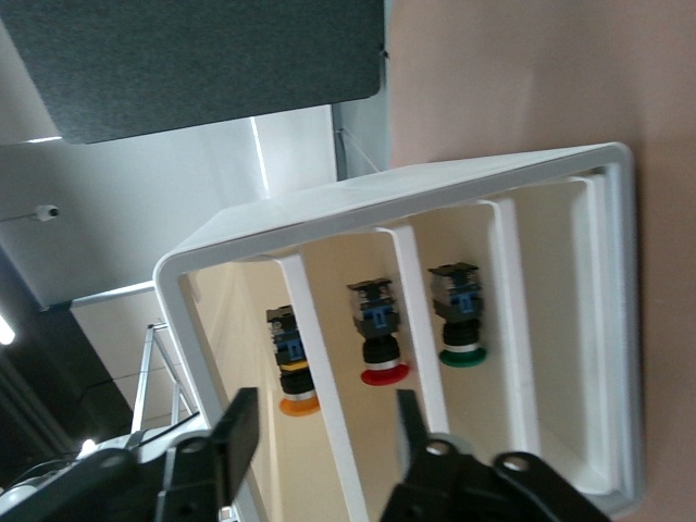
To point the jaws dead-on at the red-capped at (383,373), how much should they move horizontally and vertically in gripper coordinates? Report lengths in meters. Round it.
0.03 right / 0.03 down
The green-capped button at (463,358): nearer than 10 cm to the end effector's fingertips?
No
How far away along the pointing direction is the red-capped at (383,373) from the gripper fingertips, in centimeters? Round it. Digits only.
16
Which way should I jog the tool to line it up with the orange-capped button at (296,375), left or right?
left
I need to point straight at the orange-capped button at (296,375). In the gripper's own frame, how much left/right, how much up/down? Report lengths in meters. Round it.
0.03 left / 0.03 down
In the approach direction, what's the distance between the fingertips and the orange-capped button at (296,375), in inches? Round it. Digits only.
5
